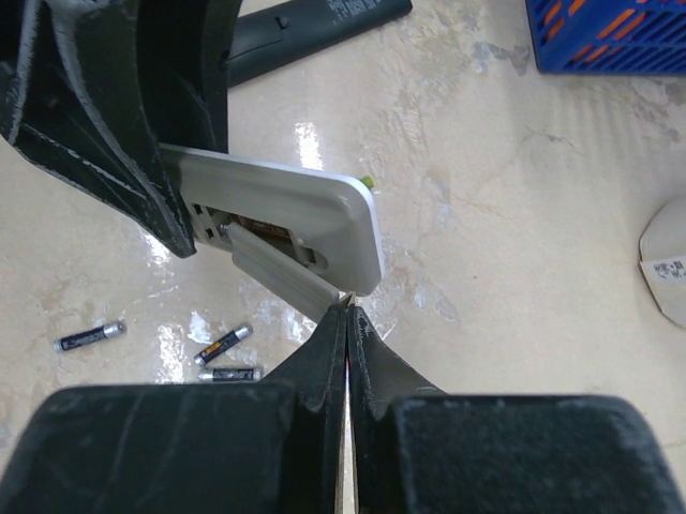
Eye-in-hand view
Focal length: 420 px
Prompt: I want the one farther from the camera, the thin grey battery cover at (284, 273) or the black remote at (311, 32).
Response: The black remote.

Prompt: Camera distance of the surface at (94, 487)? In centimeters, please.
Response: Approximately 3.0 cm.

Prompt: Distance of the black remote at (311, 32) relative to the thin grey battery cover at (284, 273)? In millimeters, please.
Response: Approximately 264 mm.

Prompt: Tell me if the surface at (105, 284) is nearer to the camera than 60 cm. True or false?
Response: True.

